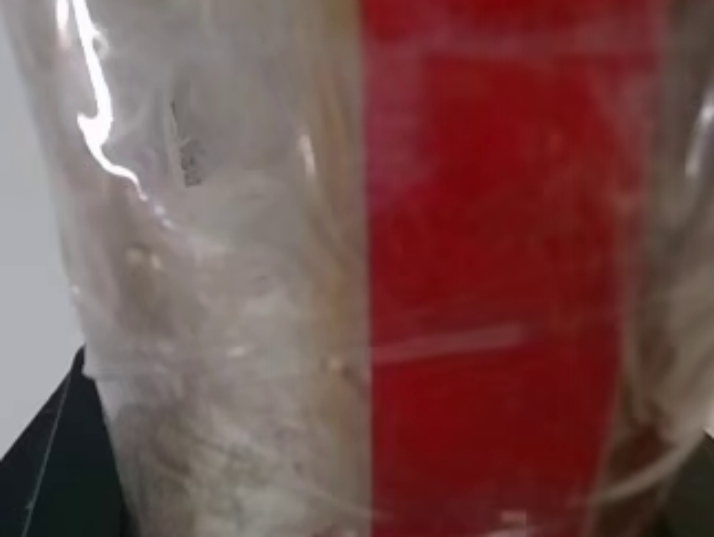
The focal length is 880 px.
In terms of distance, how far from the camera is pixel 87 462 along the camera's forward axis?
0.227 ft

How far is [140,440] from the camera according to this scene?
0.201 feet

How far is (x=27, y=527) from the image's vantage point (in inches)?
2.55

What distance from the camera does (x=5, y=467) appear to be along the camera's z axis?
0.072 m

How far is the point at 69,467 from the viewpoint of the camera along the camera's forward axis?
69mm

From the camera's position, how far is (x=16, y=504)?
2.64 inches
